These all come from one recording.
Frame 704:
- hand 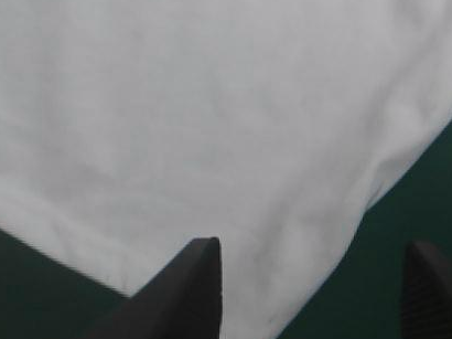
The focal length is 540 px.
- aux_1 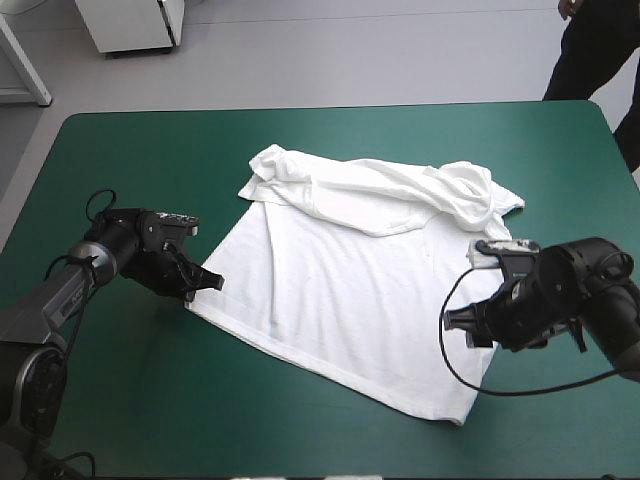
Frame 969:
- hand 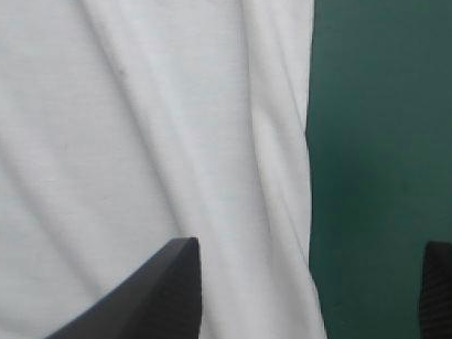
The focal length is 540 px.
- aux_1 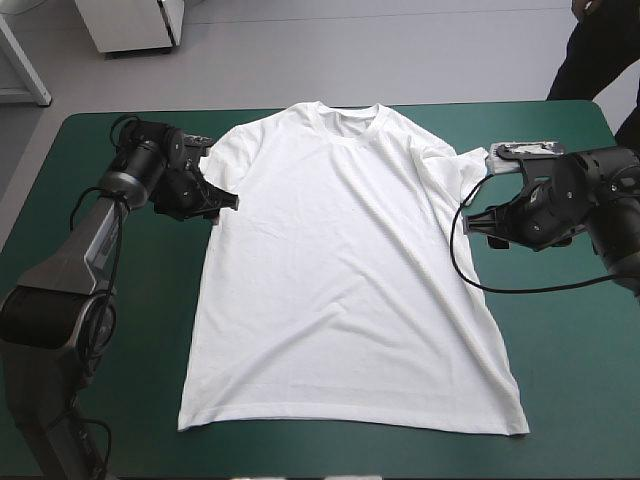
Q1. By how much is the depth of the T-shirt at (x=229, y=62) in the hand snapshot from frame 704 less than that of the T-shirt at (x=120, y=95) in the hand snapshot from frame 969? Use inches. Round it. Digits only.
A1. 3

